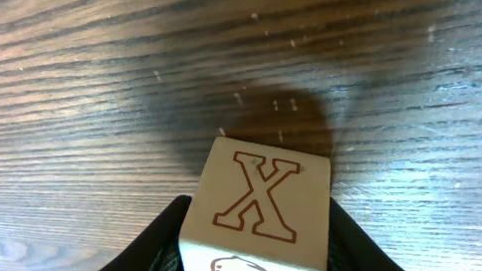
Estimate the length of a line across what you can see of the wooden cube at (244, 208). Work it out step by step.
Physical span ≈ 3.1 cm
Opposite edges: (190, 207), (327, 211)
Span in the image = √((327 − 190)² + (211 − 207)²) = 137 px
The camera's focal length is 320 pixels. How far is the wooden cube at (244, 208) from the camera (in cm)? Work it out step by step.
Distance = focal length × physical span / span in the image = 320 × 3.1 / 137 = 7.2 cm
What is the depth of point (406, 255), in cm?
10.5
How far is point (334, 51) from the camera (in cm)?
6.3
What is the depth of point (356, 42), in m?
0.061
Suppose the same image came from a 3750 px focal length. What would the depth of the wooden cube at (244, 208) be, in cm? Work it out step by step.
Distance = focal length × physical span / span in the image = 3750 × 3.1 / 137 = 84.9 cm
